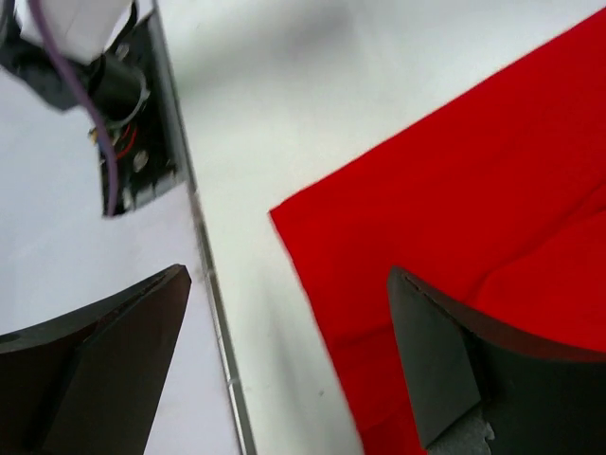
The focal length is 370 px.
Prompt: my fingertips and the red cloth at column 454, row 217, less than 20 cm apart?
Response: Yes

